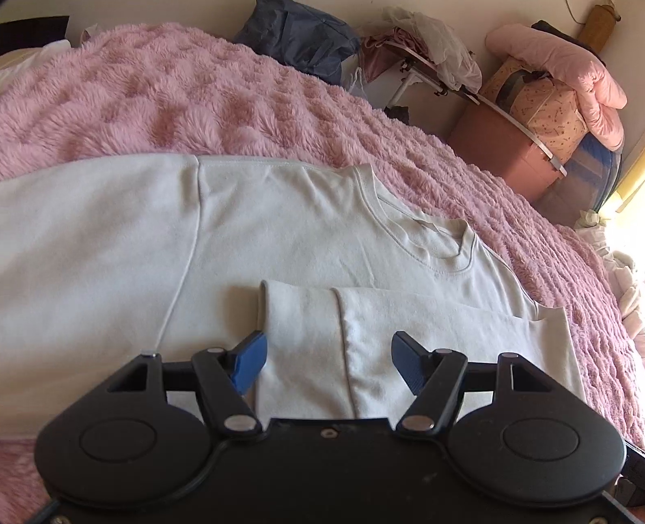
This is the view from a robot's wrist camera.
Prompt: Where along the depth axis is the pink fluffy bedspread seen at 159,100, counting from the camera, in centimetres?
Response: It's about 25.8 centimetres away.

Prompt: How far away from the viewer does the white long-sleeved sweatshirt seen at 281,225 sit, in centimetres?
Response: It's 23.1 centimetres away.

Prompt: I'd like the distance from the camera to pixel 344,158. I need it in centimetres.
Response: Looks like 35.2 centimetres.

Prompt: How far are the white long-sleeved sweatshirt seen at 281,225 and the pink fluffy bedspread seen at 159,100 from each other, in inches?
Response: Around 8.1 inches.

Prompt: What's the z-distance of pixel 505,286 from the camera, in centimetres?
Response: 36.6 centimetres, roughly.

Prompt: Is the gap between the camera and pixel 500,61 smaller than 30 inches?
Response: Nope

